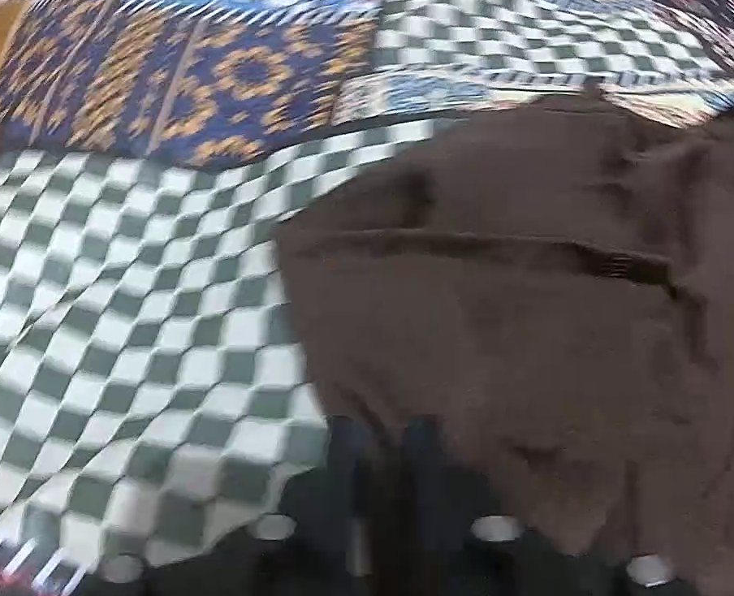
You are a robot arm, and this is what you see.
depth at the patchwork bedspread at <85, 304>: 18.3 centimeters
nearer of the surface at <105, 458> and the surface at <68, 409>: The surface at <105, 458>
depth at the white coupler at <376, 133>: White coupler not found
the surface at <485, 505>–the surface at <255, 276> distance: 12.5 centimeters
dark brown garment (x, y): <613, 337>
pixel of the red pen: Red pen not found
